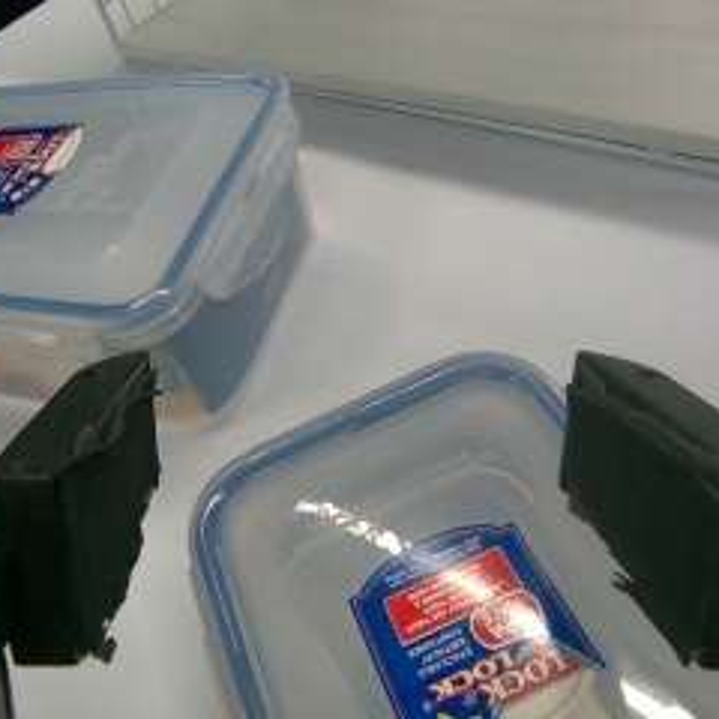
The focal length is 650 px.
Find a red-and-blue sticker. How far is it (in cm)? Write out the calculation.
Pixel: (483, 651)
Endpoints: (384, 682), (558, 594)
Size in pixels = sqrt((558 - 384)^2 + (682 - 594)^2) = 195 px
True size: about 3.6 cm
Depth = focal length * true size / size in pixels = 650 * 3.6 / 195 = 12.0 cm
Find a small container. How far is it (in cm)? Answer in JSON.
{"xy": [61, 226], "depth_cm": 20.5}
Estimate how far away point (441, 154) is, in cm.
29.4
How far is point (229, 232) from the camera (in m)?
0.203
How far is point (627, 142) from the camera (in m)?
0.257
